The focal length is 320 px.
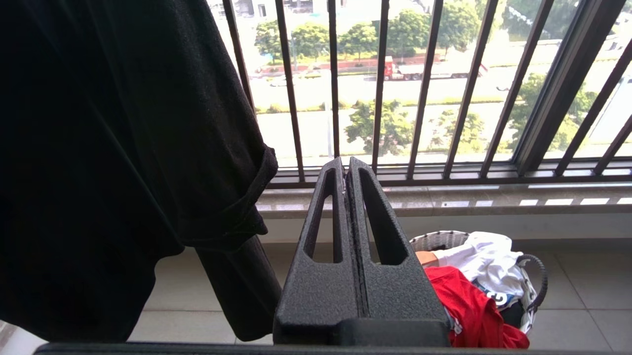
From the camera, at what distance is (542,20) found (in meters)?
0.768

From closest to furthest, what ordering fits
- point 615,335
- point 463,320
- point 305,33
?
point 463,320
point 305,33
point 615,335

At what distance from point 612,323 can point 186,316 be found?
1438mm

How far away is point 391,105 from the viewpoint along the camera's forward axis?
969 mm

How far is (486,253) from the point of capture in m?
0.852

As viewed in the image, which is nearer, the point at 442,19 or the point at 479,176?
the point at 442,19

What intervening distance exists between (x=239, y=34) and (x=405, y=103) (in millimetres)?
507

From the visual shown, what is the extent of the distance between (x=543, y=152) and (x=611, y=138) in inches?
8.37

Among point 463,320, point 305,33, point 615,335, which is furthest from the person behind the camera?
point 615,335

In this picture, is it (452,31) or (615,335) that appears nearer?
(452,31)

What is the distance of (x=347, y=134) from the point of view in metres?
1.048

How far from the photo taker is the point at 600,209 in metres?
1.055

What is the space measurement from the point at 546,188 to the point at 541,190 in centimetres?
2.0

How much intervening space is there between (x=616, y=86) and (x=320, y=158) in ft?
2.933

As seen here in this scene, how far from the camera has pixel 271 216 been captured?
3.755 ft

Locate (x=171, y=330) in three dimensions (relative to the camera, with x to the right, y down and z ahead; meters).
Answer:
(-0.513, 0.532, 1.137)

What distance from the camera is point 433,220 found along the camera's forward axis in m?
1.130

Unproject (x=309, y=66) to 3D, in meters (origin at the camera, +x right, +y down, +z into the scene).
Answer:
(-0.015, -0.317, 0.883)

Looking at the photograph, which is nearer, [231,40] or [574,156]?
[231,40]

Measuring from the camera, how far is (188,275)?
1.278 meters

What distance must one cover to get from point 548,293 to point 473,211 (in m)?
0.406

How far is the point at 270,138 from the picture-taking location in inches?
42.27

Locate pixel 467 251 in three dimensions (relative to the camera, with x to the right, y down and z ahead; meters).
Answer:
(0.418, 0.191, 0.875)
